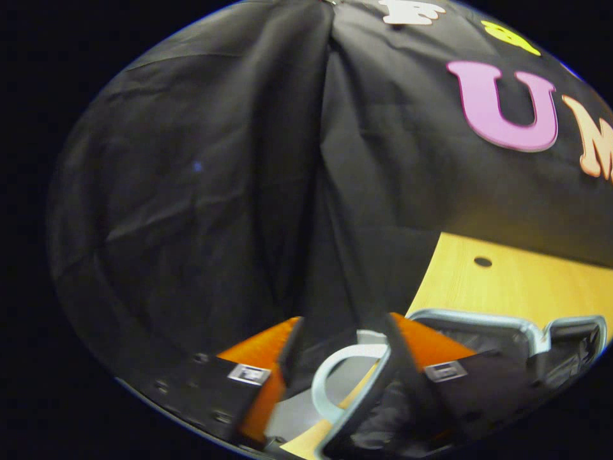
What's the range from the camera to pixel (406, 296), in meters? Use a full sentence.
Pixel (406, 296) sits 0.731 m from the camera.
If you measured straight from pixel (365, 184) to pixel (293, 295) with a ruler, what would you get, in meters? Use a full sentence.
The Euclidean distance from pixel (365, 184) to pixel (293, 295) measures 0.461 m.
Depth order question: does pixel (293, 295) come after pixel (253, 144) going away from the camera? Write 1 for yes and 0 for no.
1
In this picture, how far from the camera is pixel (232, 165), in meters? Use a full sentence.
The scene depth at pixel (232, 165) is 0.402 m.
